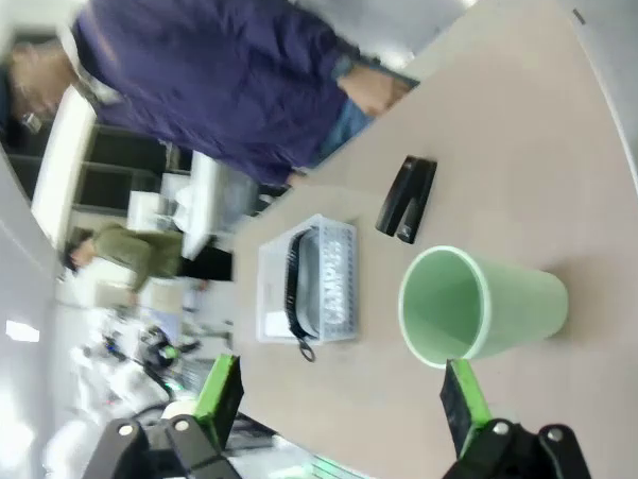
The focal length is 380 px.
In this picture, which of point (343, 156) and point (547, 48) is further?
point (343, 156)

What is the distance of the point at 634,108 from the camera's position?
803mm

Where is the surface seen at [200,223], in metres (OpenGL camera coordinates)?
(-0.614, 0.084, -1.914)

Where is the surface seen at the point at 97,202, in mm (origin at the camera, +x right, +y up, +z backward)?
(-3006, 516, -4579)

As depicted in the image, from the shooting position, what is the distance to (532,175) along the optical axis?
0.363m

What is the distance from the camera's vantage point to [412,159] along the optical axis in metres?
0.494

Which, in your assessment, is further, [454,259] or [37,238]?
[37,238]

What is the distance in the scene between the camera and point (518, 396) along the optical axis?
34.5cm

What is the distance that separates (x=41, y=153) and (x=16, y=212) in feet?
5.485

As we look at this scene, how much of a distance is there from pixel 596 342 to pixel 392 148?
1.374 ft

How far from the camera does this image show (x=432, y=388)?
0.456 metres

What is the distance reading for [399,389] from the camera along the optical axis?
511 mm

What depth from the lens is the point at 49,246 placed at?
4.079m

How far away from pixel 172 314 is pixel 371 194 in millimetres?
2109

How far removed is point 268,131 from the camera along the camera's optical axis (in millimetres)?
744

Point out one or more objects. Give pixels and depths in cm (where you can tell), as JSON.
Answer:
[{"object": "cup", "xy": [478, 304]}, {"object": "stapler", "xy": [406, 200], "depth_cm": 49.8}]

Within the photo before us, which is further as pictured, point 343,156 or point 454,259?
point 343,156

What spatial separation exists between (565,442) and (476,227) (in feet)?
1.239
